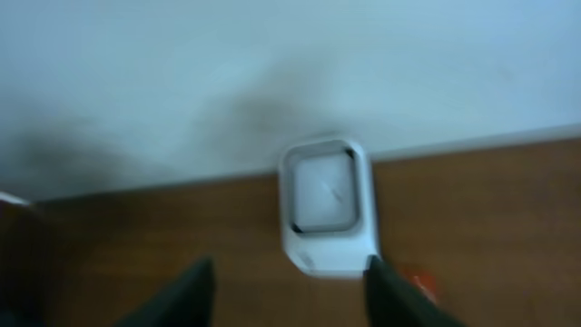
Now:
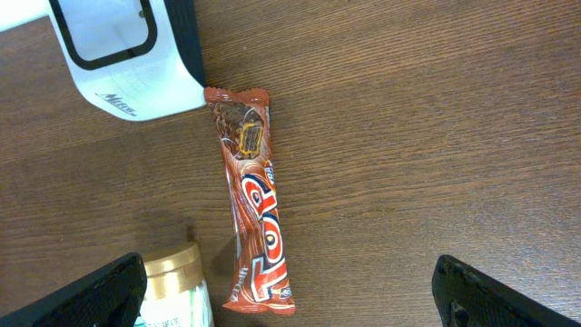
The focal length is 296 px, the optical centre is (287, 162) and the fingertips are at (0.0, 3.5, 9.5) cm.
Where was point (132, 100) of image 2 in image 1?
[320, 262]
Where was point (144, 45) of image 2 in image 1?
[346, 225]
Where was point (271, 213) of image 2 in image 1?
out of view
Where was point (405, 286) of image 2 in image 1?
out of view
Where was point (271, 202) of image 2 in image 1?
out of view
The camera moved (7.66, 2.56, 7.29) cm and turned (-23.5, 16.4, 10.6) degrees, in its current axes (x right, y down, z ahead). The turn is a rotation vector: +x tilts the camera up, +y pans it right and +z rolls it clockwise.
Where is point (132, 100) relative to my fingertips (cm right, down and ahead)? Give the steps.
Match in image 1: (320, 262)
Lens distortion: small
Corrected for the turn = (320, 262) rotated by (23.5, -16.4, -10.6) degrees = (240, 137)
Disparity in x = 240 - 132 = 108 px
Pixels from centre = 240 - 287 = -47 px
Depth = (focal length * move right - pixels from centre * move ahead) / disparity = (296 * 7.66 - (-47) * 7.29) / 108 = (2267.36 - (-342.63)) / 108 = 2609.99 / 108 = 24.2 cm
Right of the camera: about -12.9 cm
Down from the camera: about -5.1 cm
Offset = (right, down, depth) - fingertips = (-12.9, -5.1, 24.2) - (0.0, 3.5, 9.5) = (-12.9, -8.6, 14.7) cm
If I closed now, would that point be between the fingertips? no
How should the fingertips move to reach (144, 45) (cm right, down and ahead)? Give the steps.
Match in image 1: (346, 225)
Lens distortion: small
Corrected for the turn = (346, 225) rotated by (23.5, -16.4, -10.6) degrees = (259, 98)
Disparity in x = 259 - 144 = 115 px
Pixels from centre = 259 - 287 = -28 px
Depth = (focal length * move right - pixels from centre * move ahead) / disparity = (296 * 7.66 - (-28) * 7.29) / 115 = (2267.36 - (-204.12)) / 115 = 2471.48 / 115 = 21.5 cm
Right of the camera: about -10.5 cm
Down from the camera: about -8.6 cm
Offset = (right, down, depth) - fingertips = (-10.5, -8.6, 21.5) - (0.0, 3.5, 9.5) = (-10.5, -12.1, 12.0) cm
If I closed now, would that point be between the fingertips? no
